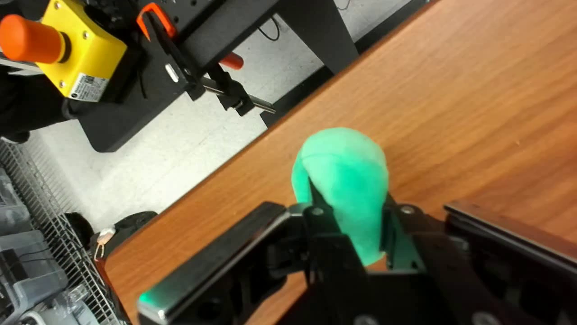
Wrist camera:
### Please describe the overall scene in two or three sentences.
A black gripper reaches in from the bottom of the view, with a soft green object between its fingers, over a wood-grained surface. At the upper left is a black surface with a yellow box bearing an orange-red button and a clamp with orange parts. A pale floor is visible between the surfaces, and a wire rack holding various items stands at the lower left.

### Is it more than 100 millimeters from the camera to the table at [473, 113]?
yes

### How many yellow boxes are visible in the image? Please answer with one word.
One

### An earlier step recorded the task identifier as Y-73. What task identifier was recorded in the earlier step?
The recorded task identifier was Y-73.

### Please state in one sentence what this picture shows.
The picture shows a black gripper at a soft green object above a brown wooden surface.

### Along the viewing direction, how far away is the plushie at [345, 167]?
152 millimeters

